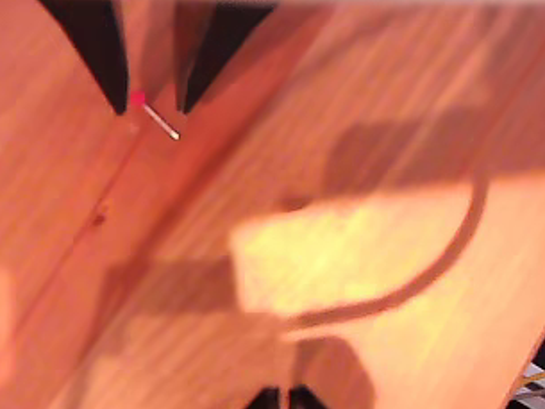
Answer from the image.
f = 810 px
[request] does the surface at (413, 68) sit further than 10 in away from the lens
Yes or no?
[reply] No.
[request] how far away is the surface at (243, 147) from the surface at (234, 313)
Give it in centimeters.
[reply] Best guess: 4.2 cm.
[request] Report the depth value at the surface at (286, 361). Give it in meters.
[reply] That's 0.186 m.
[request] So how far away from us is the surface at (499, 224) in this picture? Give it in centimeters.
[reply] It's roughly 20.0 cm from the lens.
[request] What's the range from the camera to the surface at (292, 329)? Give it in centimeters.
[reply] I'd say 18.9 cm.
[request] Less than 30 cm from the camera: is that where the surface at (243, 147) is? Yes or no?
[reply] Yes.
